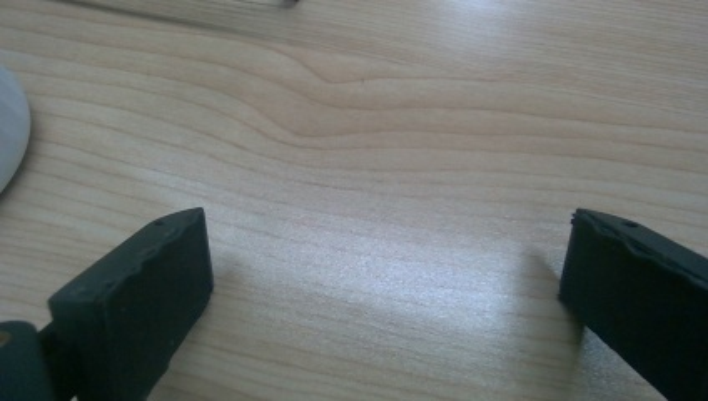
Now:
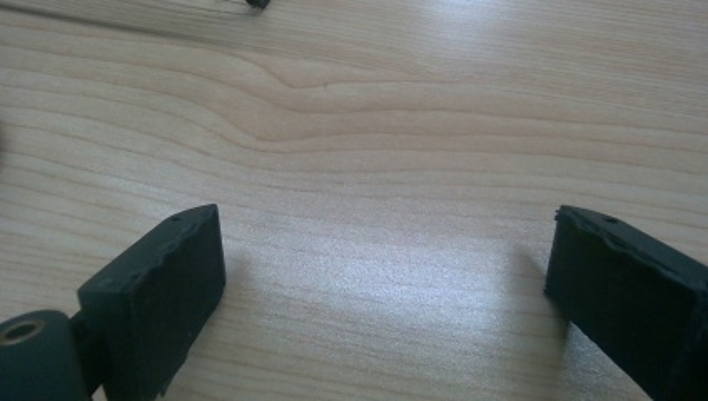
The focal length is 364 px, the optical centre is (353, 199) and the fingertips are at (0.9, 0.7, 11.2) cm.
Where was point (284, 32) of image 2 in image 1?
[319, 25]
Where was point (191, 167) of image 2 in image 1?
[227, 162]
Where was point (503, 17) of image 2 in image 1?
[543, 14]
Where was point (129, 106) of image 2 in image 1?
[163, 97]
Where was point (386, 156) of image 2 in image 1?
[426, 155]
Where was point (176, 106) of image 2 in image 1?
[211, 98]
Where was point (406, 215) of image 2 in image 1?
[448, 216]
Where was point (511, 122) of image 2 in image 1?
[551, 123]
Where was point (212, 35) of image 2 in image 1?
[246, 27]
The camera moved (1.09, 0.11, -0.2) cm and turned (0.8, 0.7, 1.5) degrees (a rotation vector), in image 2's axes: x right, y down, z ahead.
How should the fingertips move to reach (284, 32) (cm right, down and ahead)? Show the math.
Same point in image 1: (319, 25)
Lens distortion: small
Without the rotation = (319, 25) rotated by (-0.8, -0.7, -1.5) degrees = (310, 32)
Shift in x = 310 − 284 = 26 px
Pixels from centre = 310 − 353 = -43 px
Depth = (focal length × move right − pixels from centre × move ahead) ÷ shift = (364 × 1.09 − (-43) × (-0.2)) ÷ 26 = (396.76 − 8.6) ÷ 26 = 388.16 ÷ 26 = 14.9 cm
Right of the camera = (x − centre x) × depth ÷ focal length = (284 − 353) × 14.9 ÷ 364 = -2.8 cm
Down from the camera = (y − centre y) × depth ÷ focal length = (32 − 199) × 14.9 ÷ 364 = -6.8 cm
From the fingertips = (right, down, depth) − fingertips = (-2.8, -6.8, 14.9) − (0.9, 0.7, 11.2) = (-3.7, -7.5, 3.7) cm
If I closed now, would that point be between the fingertips? no
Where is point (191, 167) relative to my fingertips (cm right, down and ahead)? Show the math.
Same point in image 1: (227, 162)
Lens distortion: small
Without the rotation = (227, 162) rotated by (-0.8, -0.7, -1.5) degrees = (221, 170)
Shift in x = 221 − 191 = 30 px
Pixels from centre = 221 − 353 = -132 px
Depth = (focal length × move right − pixels from centre × move ahead) ÷ shift = (364 × 1.09 − (-132) × (-0.2)) ÷ 30 = (396.76 − 26.4) ÷ 30 = 370.36 ÷ 30 = 12.3 cm
Right of the camera = (x − centre x) × depth ÷ focal length = (191 − 353) × 12.3 ÷ 364 = -5.5 cm
Down from the camera = (y − centre y) × depth ÷ focal length = (167 − 199) × 12.3 ÷ 364 = -1.1 cm
From the fingertips = (right, down, depth) − fingertips = (-5.5, -1.1, 12.3) − (0.9, 0.7, 11.2) = (-6.4, -1.8, 1.1) cm
If I closed now, would that point be between the fingertips? no
